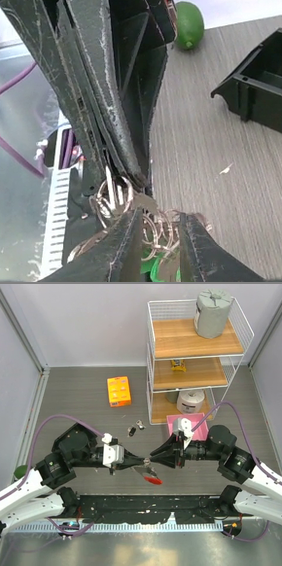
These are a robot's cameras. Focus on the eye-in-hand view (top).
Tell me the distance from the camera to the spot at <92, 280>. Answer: 79 millimetres.
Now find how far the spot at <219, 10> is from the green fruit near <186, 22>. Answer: 131 millimetres.
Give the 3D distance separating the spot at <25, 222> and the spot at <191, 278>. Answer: 448 millimetres.
